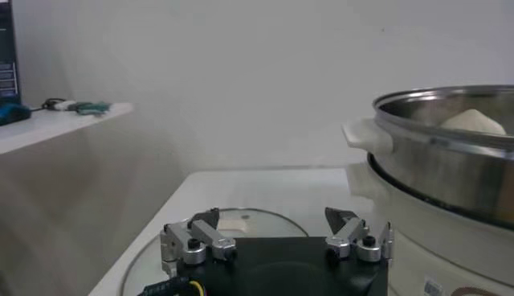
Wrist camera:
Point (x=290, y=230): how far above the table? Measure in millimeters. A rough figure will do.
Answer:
Its height is 0 millimeters.
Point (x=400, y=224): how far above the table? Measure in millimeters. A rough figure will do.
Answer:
It's 106 millimeters up.
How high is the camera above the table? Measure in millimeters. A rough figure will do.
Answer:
It's 286 millimeters up.
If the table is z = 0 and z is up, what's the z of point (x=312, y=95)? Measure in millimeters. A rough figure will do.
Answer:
Its height is 187 millimeters.
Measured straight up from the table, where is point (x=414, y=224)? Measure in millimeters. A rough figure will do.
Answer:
It's 117 millimeters up.
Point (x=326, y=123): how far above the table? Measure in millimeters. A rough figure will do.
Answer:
It's 116 millimeters up.
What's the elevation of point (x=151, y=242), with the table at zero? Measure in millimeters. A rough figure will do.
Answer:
It's 0 millimeters up.
